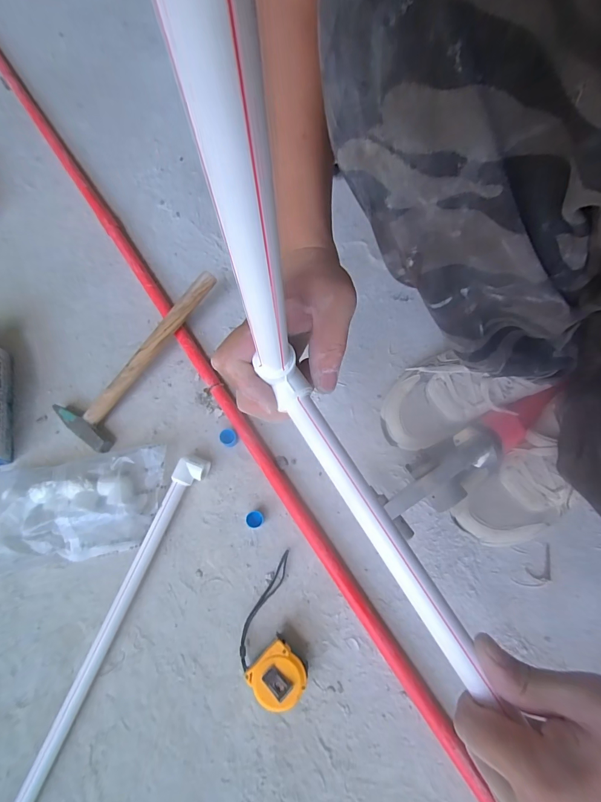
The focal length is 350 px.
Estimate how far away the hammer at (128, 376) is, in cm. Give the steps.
Edge pixels: (61, 419), (217, 281)
Real span parallel to the image plane ≈ 31.2 cm
Span in pixels = √((217 - 61)² + (419 - 281)²) = 208 px
Depth = focal length × real span / span in pixels = 350 × 31.2 / 208 = 52.5 cm
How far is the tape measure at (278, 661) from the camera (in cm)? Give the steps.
Edge pixels: (288, 550), (276, 713)
Real span parallel to the image plane ≈ 20.3 cm
Span in pixels = √((288 - 276)² + (713 - 550)²) = 163 px
Depth = focal length × real span / span in pixels = 350 × 20.3 / 163 = 43.6 cm
